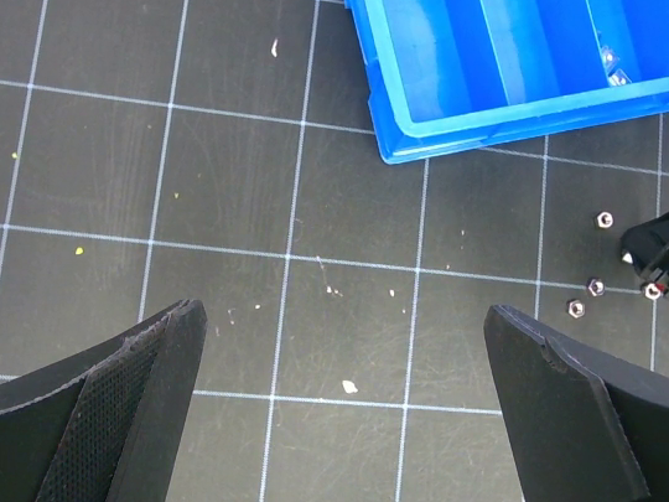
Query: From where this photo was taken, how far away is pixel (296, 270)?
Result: Its depth is about 383 mm.
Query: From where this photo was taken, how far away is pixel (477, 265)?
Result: Its depth is about 396 mm.
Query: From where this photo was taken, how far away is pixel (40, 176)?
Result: Its depth is about 372 mm.
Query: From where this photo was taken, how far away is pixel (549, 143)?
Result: Its depth is about 412 mm.
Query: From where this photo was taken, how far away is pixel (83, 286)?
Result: Its depth is about 367 mm.
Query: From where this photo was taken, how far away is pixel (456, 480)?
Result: Its depth is about 378 mm.
